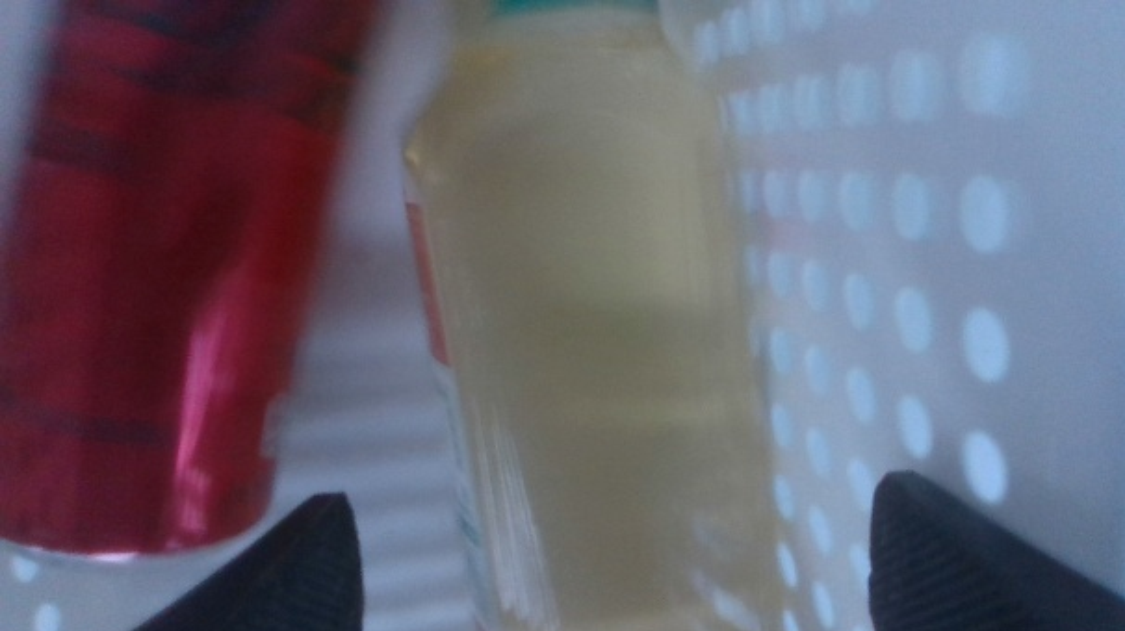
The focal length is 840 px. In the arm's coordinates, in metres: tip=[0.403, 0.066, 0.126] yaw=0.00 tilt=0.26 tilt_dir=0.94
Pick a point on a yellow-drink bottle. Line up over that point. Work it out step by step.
Yellow-drink bottle: pixel (594, 316)
Going straight down, the gripper lands at: (561, 419)
Offset right in the picture ≈ 0.009 m
Offset up in the picture ≈ 0.023 m
Picture right, in the arm's axes = (cos(yaw), sin(yaw)) = (cos(0.00), sin(0.00)) = (1.000, 0.000)
Picture up, in the arm's axes = (-sin(yaw), cos(yaw)) = (0.000, 1.000)
Move = offset right * picture right + offset up * picture up = 0.009 * (1.000, 0.000) + 0.023 * (0.000, 1.000) = (0.009, 0.023) m
Target = tip + move = (0.403, 0.066) + (0.009, 0.023) = (0.412, 0.089) m
Distance to move = sqrt(0.009^2 + 0.023^2) = 0.025 m
Lined up before moving (within 0.02 m)? 0.025 >= 0.02, so no
